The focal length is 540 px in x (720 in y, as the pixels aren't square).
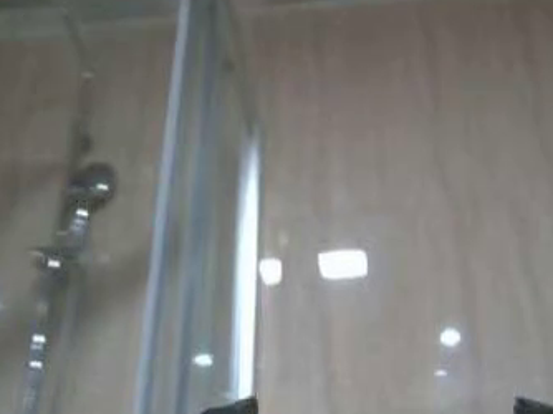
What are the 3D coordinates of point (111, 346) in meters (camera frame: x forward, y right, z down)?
(1.412, -0.406, 0.264)

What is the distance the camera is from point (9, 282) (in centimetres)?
152.1

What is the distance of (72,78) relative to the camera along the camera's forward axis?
176.1cm

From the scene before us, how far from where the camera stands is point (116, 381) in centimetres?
137.4

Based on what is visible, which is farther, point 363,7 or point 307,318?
point 363,7

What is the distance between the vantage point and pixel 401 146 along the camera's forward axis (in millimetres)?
1491

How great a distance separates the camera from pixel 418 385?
1.24m

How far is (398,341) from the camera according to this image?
4.229 feet

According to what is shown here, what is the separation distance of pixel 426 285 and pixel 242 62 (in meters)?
0.64

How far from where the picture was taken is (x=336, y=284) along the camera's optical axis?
4.505 ft

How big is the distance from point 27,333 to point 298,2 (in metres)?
1.04

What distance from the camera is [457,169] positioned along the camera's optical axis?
1.43 meters

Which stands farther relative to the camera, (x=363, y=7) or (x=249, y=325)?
(x=363, y=7)

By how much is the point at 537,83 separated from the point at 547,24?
183mm

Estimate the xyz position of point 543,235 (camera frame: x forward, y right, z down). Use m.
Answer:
(1.320, 0.697, 0.055)

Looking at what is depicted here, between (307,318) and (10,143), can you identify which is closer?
(307,318)

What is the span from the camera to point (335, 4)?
1720mm

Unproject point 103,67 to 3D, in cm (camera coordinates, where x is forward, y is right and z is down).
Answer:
(176.7, -52.3, -32.2)

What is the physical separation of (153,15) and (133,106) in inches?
9.65

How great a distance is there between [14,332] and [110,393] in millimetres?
295

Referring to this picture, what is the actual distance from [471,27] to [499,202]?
471 mm
